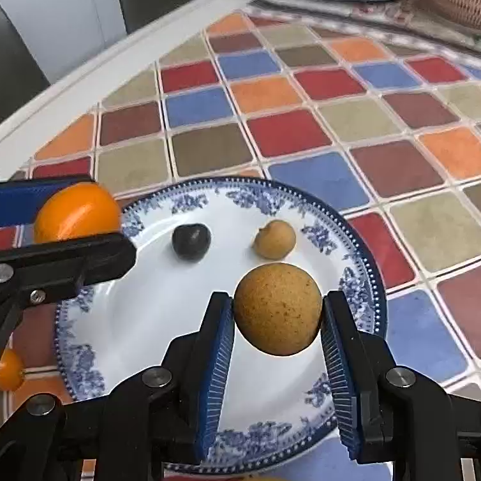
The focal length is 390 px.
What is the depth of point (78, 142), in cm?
37.8
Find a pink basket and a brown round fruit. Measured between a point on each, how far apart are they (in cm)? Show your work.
Pink basket: pixel (474, 4), depth ≈ 49.7 cm
Brown round fruit: pixel (276, 303), depth ≈ 10.9 cm
Difference in the image plane ≈ 44.7 cm
Depth difference = 49.7 - 10.9 = 38.8 cm
Total distance = √(difference in the image plane² + depth difference²) = √(44.7² + 38.8²) = 59.2 cm
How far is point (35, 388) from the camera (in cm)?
20.3
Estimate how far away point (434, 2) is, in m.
0.570
